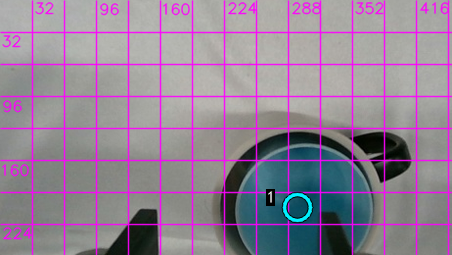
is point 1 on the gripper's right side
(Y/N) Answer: Y
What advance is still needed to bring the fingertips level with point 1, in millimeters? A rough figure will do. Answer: 86mm
